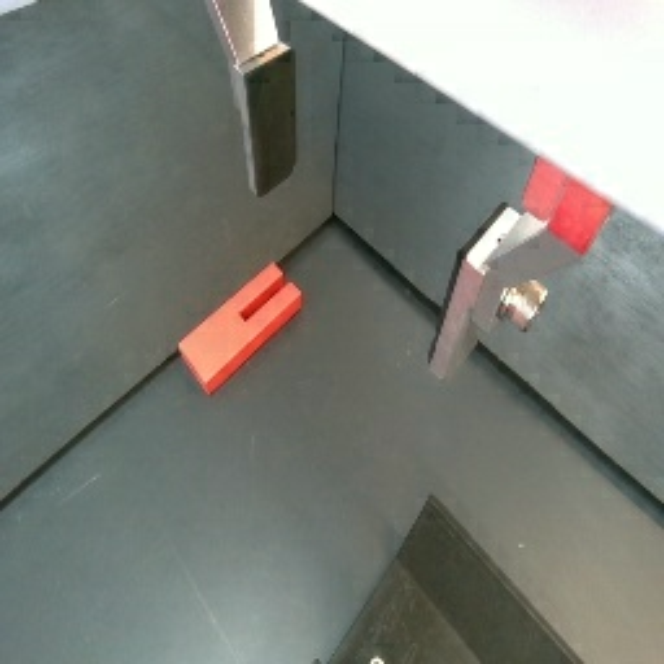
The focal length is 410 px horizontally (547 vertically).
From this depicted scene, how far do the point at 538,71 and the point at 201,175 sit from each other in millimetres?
312

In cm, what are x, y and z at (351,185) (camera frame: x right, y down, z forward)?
(2.7, -11.0, 39.9)

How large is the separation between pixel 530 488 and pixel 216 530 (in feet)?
0.729

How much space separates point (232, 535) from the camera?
27.5 cm

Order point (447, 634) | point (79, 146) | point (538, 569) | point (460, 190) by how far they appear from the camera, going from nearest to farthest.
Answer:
point (447, 634) < point (538, 569) < point (79, 146) < point (460, 190)

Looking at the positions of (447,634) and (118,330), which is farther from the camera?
(118,330)

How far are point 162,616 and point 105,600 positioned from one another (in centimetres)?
3.9

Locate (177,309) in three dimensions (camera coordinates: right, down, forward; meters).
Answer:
(-0.120, -0.015, 0.333)

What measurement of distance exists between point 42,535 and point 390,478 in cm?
24.2

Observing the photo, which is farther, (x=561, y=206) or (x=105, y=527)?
(x=105, y=527)

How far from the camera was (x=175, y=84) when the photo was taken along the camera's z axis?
324mm

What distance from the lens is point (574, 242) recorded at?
8.8 cm

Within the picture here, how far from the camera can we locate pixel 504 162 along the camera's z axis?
0.328 metres

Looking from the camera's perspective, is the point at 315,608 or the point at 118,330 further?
the point at 118,330

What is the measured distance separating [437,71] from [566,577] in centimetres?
27.7

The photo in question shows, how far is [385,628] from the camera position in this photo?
24.2 centimetres

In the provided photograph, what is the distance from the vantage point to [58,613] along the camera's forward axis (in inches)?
9.95

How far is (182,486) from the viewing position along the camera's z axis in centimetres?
29.0

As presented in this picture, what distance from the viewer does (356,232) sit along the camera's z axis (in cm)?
39.8

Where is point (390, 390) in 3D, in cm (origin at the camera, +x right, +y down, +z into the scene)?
(5.3, 3.3, 32.7)

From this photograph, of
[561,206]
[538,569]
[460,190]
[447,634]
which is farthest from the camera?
[460,190]

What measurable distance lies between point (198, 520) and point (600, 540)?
274 millimetres

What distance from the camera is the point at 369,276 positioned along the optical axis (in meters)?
0.383
